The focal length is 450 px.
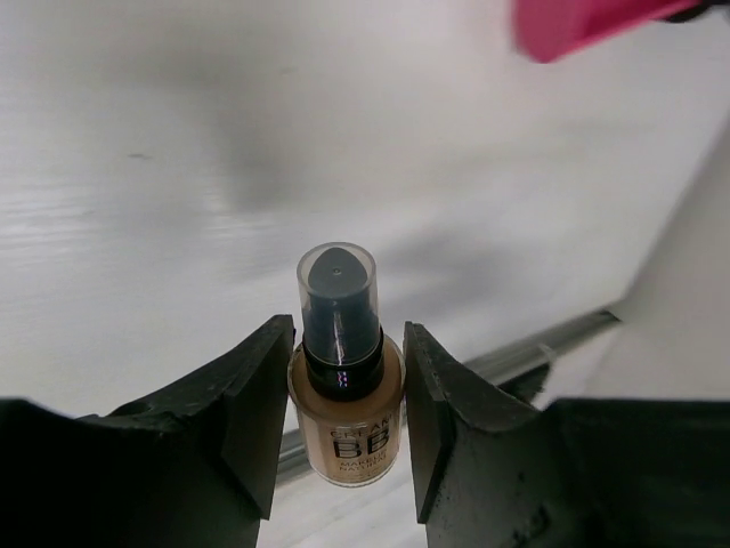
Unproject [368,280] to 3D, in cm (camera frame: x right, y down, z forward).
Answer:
(0.1, 0.1, 11.2)

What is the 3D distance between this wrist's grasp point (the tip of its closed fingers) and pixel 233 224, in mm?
119

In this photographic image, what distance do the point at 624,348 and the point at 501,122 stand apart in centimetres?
60.5

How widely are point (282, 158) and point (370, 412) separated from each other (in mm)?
153

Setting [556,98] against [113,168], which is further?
[556,98]

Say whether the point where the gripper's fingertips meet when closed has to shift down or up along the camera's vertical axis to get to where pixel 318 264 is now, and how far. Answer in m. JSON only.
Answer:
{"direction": "up", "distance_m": 0.020}

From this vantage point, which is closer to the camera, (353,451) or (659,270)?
(353,451)

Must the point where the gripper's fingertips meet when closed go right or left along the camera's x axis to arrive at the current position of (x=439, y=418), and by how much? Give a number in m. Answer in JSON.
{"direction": "right", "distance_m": 0.017}

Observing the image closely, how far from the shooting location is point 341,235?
288 millimetres

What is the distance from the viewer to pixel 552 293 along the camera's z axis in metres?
0.530

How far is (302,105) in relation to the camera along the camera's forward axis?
0.224 metres

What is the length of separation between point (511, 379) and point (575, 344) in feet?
0.526

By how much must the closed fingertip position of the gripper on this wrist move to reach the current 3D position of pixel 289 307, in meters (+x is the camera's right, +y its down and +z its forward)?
(-0.044, 0.003, 0.147)

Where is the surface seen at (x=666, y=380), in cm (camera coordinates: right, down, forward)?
(48.1, 16.3, 70.7)

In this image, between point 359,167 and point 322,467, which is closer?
point 322,467

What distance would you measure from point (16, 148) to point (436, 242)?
0.260 m

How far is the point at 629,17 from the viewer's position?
27.6 centimetres

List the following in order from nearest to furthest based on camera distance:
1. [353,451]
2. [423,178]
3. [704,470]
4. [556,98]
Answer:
[704,470]
[353,451]
[423,178]
[556,98]

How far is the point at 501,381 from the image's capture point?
559 millimetres

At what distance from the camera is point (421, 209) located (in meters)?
0.317

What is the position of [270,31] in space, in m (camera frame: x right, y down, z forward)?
(-0.042, -0.109, 0.197)

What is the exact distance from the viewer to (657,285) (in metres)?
0.695

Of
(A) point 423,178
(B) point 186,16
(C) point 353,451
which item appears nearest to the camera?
(C) point 353,451

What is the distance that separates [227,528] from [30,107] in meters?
0.169

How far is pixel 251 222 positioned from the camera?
24.4cm

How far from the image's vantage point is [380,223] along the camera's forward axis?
30.1 cm

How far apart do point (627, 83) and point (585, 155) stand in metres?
0.065
